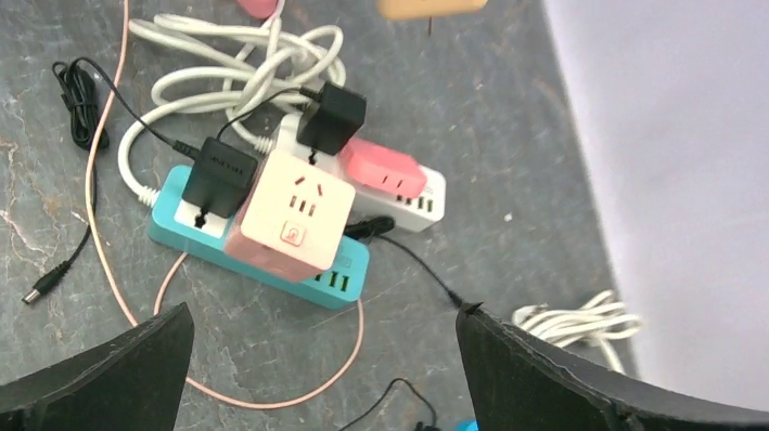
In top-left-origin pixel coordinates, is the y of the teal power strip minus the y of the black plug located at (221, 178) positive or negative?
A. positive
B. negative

A. positive

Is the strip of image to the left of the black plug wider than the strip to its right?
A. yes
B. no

B. no

